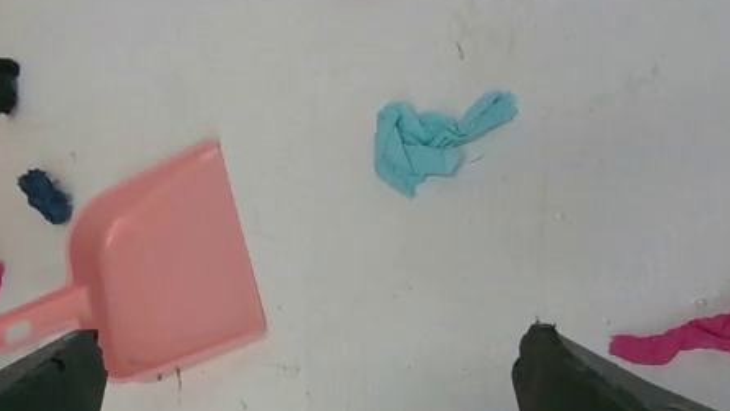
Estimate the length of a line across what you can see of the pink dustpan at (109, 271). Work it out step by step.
Real span ≈ 13.2 cm
Opposite edges: (87, 206), (146, 376)
Apparent span = √((146 - 87)² + (376 - 206)²) = 180 px
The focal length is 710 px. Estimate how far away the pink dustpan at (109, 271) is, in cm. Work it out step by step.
Distance from the camera = focal length × real span / apparent span = 710 × 13.2 / 180 = 52.1 cm
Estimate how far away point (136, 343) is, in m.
0.484
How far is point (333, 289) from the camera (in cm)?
41.4
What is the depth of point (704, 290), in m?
0.315
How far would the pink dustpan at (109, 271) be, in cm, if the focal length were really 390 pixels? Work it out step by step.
Distance from the camera = focal length × real span / apparent span = 390 × 13.2 / 180 = 28.6 cm
